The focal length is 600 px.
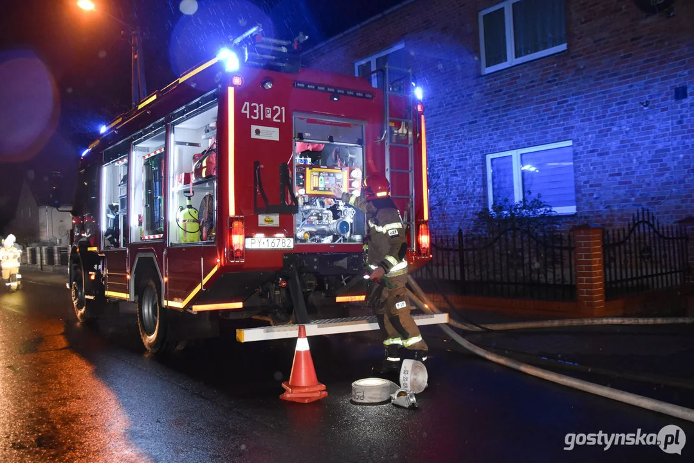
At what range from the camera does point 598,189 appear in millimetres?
10805

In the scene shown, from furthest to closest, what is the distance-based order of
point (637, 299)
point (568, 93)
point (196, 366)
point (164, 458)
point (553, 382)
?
point (568, 93) > point (637, 299) > point (196, 366) > point (553, 382) > point (164, 458)

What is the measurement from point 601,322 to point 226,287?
15.0 ft

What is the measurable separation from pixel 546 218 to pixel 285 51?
272 inches

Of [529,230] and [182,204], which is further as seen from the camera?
[529,230]

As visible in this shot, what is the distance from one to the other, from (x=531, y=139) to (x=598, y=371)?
708 centimetres

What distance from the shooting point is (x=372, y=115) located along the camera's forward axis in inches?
285

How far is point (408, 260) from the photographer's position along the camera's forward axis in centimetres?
729

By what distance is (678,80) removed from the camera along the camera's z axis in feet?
32.3

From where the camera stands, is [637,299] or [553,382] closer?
[553,382]

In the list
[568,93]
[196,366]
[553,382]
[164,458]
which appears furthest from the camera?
[568,93]

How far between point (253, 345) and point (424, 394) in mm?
3375

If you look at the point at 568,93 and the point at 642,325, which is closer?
the point at 642,325

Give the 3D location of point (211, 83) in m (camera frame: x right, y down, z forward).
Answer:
(-1.41, -1.53, 6.24)

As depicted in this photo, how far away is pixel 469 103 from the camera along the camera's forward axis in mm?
13070

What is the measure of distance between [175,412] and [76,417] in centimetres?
79

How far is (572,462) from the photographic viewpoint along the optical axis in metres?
3.70

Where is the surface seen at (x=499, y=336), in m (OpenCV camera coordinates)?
(1.91, 1.32, 7.55)

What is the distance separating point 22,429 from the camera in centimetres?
461

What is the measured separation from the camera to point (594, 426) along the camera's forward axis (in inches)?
169

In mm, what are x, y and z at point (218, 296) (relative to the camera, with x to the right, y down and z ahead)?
(-1373, 697, 6418)

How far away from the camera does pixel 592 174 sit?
35.8 feet

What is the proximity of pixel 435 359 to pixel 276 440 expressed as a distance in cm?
299
